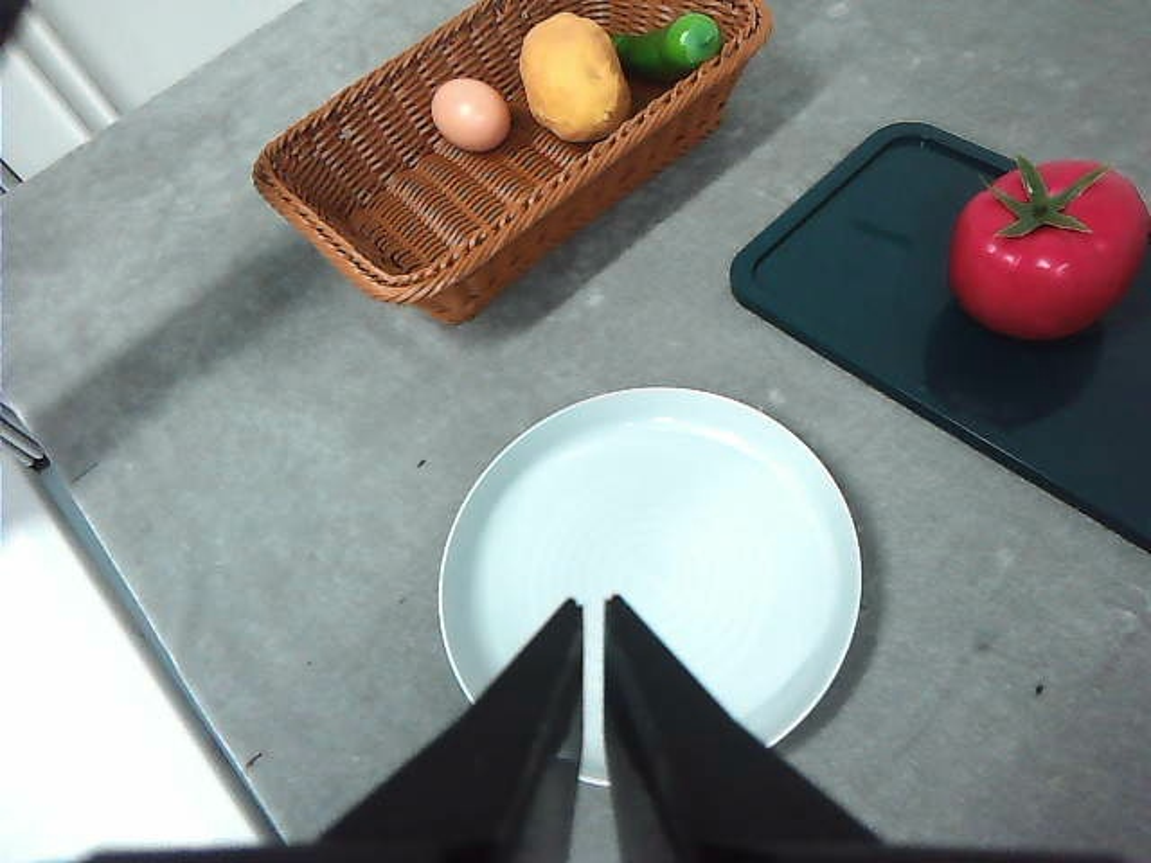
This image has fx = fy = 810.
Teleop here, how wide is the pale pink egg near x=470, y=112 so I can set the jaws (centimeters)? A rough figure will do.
5 cm.
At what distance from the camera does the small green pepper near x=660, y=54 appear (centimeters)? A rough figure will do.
48 cm.
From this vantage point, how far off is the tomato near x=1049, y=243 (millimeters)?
346 mm.
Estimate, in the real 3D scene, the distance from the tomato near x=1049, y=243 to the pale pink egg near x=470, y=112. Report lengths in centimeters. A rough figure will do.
34 cm.
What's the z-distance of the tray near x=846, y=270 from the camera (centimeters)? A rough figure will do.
44 cm.
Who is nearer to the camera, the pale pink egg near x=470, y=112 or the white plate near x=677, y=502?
The white plate.
